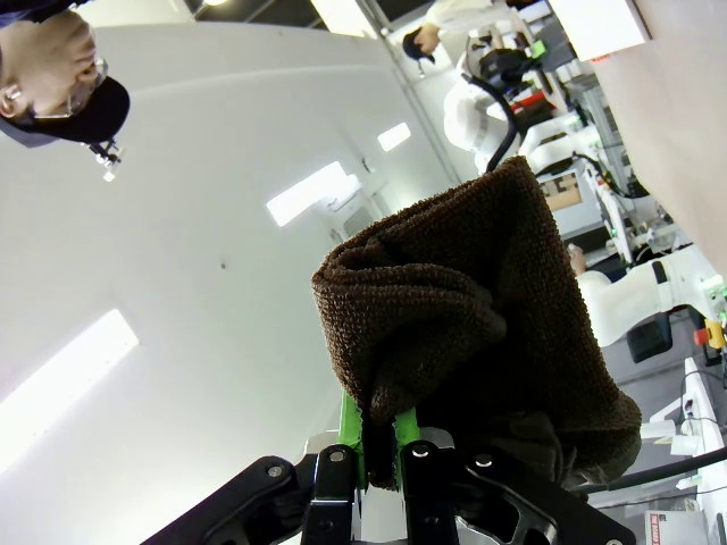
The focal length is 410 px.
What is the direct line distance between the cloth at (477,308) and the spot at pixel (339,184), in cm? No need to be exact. around 326 cm
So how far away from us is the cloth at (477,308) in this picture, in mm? around 111 mm
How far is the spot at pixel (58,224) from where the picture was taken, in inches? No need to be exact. around 54 in
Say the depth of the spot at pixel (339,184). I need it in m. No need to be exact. around 3.26 m
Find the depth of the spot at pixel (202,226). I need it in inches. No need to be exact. around 80 in
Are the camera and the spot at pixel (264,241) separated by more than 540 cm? no
